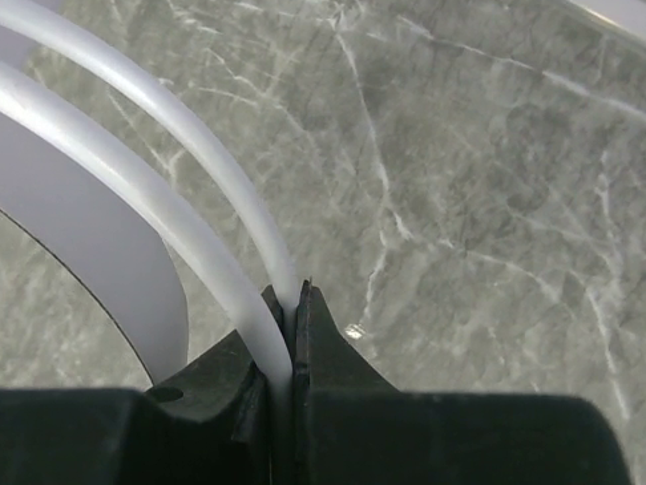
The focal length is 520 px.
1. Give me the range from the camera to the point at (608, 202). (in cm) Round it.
34cm
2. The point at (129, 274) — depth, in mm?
108mm
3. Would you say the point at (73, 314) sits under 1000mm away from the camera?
yes
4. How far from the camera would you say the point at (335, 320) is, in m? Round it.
0.39m
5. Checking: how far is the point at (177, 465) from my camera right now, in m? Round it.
0.04m
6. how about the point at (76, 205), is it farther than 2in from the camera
yes
